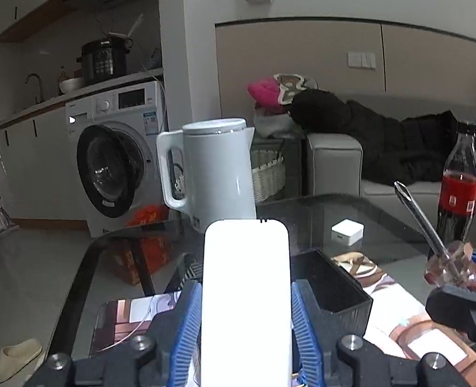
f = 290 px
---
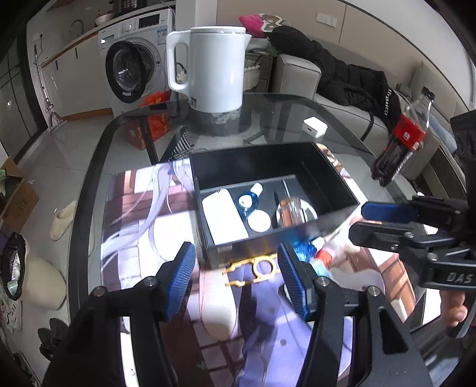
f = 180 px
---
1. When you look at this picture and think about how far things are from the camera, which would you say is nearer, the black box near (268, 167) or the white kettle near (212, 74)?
black box
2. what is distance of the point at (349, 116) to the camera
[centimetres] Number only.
80.1
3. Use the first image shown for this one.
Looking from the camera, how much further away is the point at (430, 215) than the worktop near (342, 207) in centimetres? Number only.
30.0
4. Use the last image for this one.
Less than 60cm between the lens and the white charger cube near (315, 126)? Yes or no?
yes
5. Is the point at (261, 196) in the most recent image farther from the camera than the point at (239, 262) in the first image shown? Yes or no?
yes
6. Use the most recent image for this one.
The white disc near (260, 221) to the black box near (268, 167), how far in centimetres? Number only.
8.2
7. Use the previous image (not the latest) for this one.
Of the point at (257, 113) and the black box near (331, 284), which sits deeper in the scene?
point at (257, 113)
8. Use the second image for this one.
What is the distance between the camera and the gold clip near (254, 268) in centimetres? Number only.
19.8
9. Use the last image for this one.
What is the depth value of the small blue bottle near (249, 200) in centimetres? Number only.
23.5
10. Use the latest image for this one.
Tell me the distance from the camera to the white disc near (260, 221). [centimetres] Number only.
23.5
